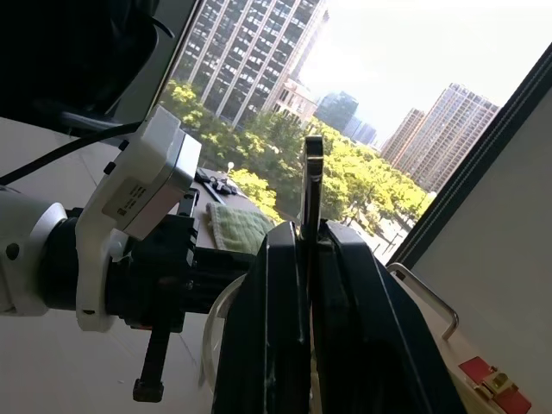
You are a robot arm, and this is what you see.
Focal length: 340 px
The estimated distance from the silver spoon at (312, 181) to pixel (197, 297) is 0.138 meters.
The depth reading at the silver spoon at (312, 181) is 0.072 meters.
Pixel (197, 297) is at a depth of 0.188 meters.
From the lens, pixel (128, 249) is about 0.176 meters away.
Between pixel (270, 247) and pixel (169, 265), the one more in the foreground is pixel (270, 247).
